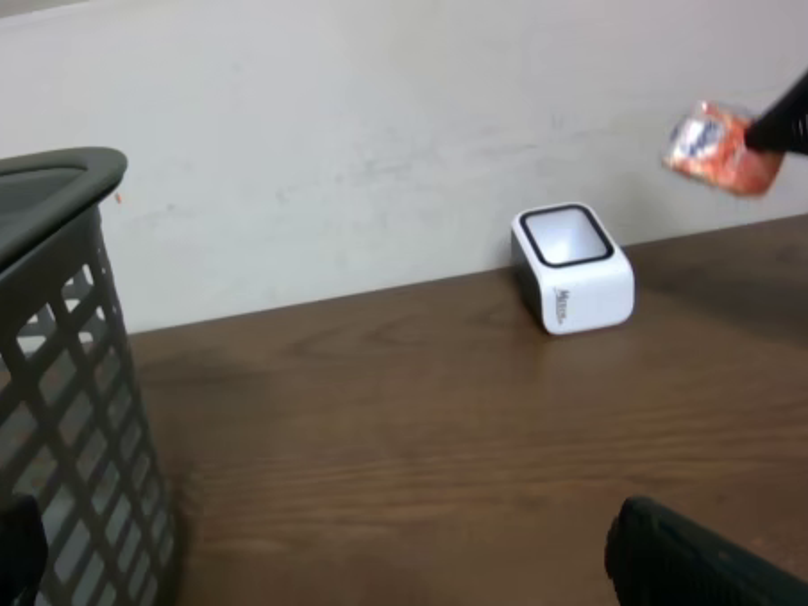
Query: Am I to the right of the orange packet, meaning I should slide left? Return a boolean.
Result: False
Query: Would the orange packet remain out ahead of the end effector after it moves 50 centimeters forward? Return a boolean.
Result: False
